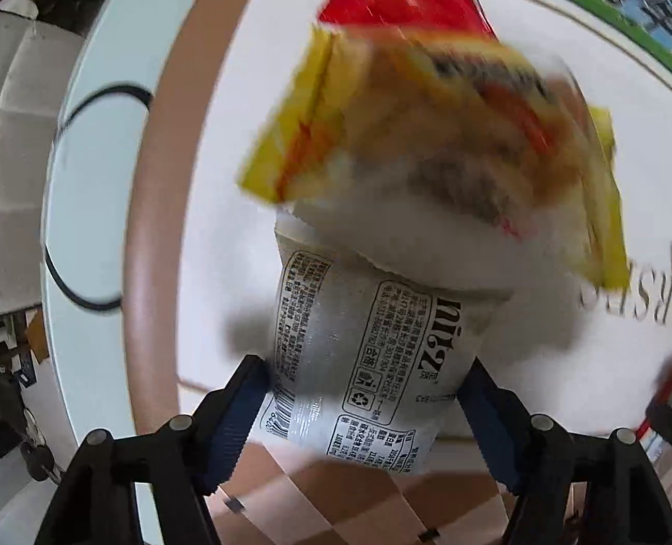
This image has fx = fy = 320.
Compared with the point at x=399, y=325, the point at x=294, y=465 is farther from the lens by five centimetres.
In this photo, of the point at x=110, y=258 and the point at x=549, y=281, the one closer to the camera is the point at x=549, y=281.
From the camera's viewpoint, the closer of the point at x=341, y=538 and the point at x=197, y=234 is the point at x=197, y=234.
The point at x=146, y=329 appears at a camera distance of thirteen centimetres.
